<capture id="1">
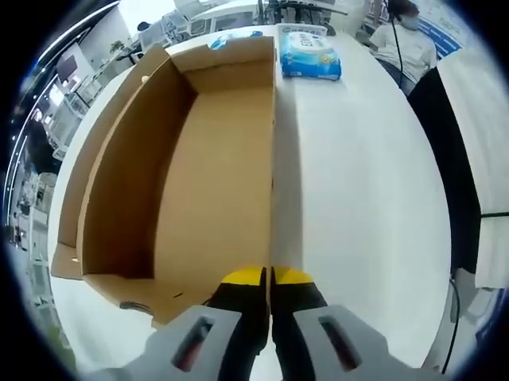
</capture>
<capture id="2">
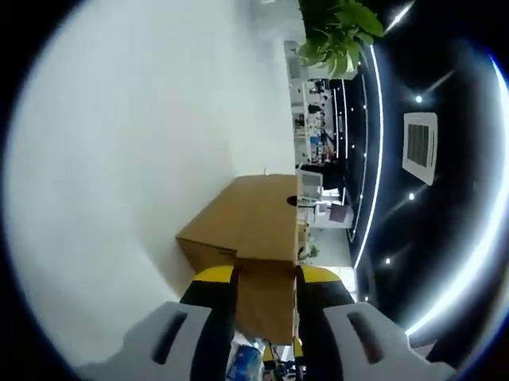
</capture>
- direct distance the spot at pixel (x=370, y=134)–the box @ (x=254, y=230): 5139mm
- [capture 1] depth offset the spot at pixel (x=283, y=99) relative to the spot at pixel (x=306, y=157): 33mm
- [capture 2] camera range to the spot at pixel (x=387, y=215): 3007mm
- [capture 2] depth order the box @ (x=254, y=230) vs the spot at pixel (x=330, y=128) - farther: the spot at pixel (x=330, y=128)
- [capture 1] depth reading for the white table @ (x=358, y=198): 159mm
